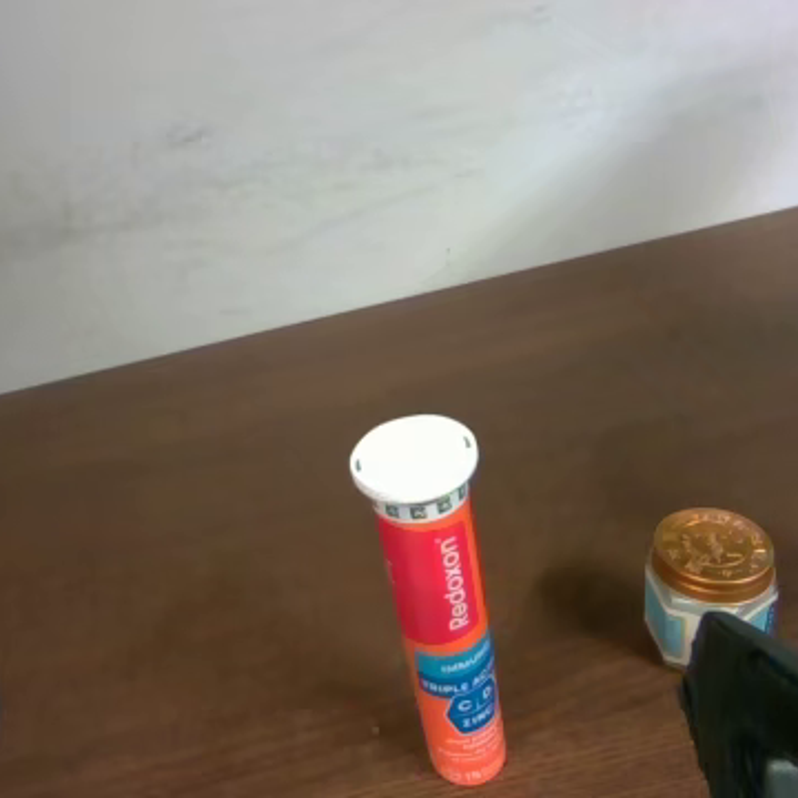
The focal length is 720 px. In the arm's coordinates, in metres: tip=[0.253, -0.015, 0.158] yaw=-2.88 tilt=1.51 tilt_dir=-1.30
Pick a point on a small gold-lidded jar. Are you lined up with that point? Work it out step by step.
Small gold-lidded jar: at (710, 573)
Going straight down, the gripper lands: below the picture
Offset right in the picture: about 0.102 m
Offset up in the picture: about 0.114 m
Picture right, in the arm's axes = (cos(yaw), sin(yaw)) = (cos(-2.88), sin(-2.88)) = (-0.966, -0.259)
Picture up, in the arm's axes = (-sin(yaw), cos(yaw)) = (0.259, -0.966)
Move = offset right * picture right + offset up * picture up = 0.102 * (-0.966, -0.259) + 0.114 * (0.259, -0.966) = (-0.069, -0.137) m
Goal = tip + move = (0.253, -0.015) + (-0.069, -0.137) = (0.184, -0.152) m
Length of the move = sqrt((-0.069)^2 + (-0.137)^2) = 0.153 m
Lined up (within 0.02 m)? 0.153 >= 0.02, so no
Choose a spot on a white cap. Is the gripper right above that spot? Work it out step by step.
White cap: at (415, 457)
Going straight down, the gripper lands: below the picture
Offset right in the picture: about 0.012 m
Offset up in the picture: about 0.085 m
Picture right, in the arm's axes = (cos(yaw), sin(yaw)) = (cos(-2.88), sin(-2.88)) = (-0.966, -0.259)
Picture up, in the arm's axes = (-sin(yaw), cos(yaw)) = (0.259, -0.966)
Move = offset right * picture right + offset up * picture up = 0.012 * (-0.966, -0.259) + 0.085 * (0.259, -0.966) = (0.010, -0.085) m
Goal = tip + move = (0.253, -0.015) + (0.010, -0.085) = (0.263, -0.100) m
Length of the move = sqrt(0.010^2 + (-0.085)^2) = 0.086 m
Lined up (within 0.02 m)? 0.086 >= 0.02, so no
